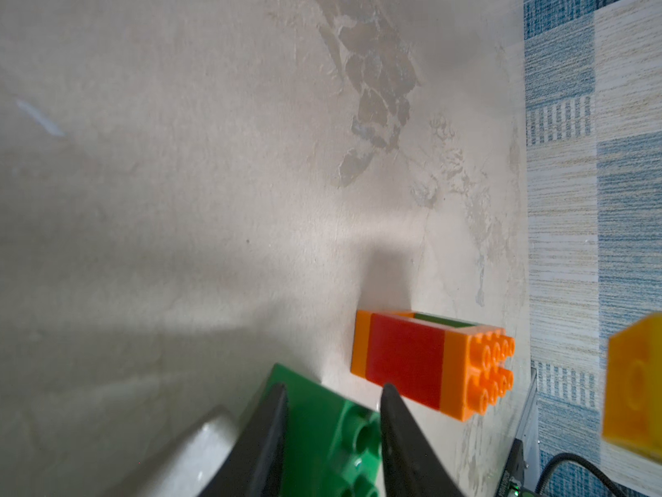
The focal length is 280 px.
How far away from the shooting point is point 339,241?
5.24 inches

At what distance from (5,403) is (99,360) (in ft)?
0.05

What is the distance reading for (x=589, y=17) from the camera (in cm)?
47.0

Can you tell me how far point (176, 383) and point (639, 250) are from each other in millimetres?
688

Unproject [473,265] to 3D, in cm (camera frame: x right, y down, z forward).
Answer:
(14.4, 1.6, 27.8)

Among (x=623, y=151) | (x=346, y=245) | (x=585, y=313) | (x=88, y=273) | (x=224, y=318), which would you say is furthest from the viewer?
(x=585, y=313)

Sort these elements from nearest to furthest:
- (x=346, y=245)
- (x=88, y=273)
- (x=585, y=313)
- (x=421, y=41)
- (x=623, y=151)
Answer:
(x=88, y=273), (x=346, y=245), (x=421, y=41), (x=623, y=151), (x=585, y=313)

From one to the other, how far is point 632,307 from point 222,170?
69.4cm

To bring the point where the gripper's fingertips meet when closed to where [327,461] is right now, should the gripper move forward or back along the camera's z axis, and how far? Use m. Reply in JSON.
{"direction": "back", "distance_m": 0.017}

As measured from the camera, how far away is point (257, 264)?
102mm

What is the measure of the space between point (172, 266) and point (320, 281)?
60 mm

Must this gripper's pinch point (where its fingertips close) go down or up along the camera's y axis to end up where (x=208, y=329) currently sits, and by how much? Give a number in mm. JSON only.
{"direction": "up", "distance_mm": 24}

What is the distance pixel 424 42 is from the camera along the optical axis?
200 mm

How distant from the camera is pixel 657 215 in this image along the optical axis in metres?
0.45

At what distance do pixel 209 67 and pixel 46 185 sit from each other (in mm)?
55

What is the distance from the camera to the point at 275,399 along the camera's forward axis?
86mm

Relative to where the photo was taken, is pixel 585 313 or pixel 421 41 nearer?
pixel 421 41

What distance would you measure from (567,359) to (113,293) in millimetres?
738

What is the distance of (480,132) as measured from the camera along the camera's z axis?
0.29 metres

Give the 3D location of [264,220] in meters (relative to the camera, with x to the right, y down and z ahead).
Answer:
(-0.025, -0.010, 0.104)

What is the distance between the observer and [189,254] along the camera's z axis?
0.280ft

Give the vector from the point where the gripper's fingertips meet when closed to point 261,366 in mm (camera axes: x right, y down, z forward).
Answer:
(-27, -8, 7)

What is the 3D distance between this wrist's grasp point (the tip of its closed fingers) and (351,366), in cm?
4.5

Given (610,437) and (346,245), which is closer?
(610,437)

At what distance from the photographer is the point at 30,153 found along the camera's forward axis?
6.2 cm

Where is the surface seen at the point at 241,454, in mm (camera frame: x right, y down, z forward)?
(-21, 45, 66)

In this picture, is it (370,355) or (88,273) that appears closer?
(88,273)
